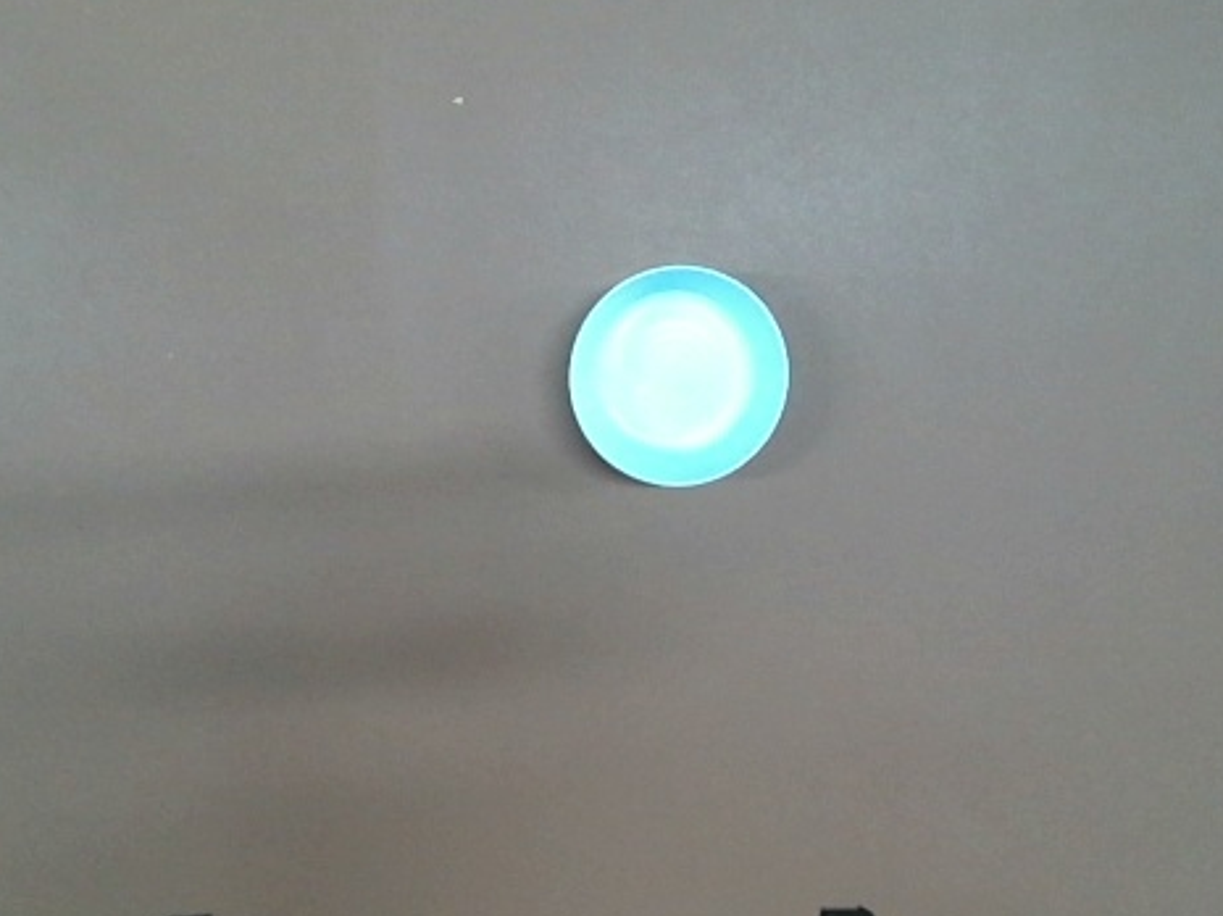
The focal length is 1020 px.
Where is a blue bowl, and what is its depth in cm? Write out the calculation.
Location: (677, 361)
Endpoints: (569, 376), (787, 376)
Apparent span = 787 - 569 = 218 px
Actual span ~ 12.3 cm
Distance from the camera = focal length * actual span / apparent span = 1020 * 12.3 / 218 = 57.6 cm
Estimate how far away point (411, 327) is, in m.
0.594
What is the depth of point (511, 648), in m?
0.636
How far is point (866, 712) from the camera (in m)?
0.639
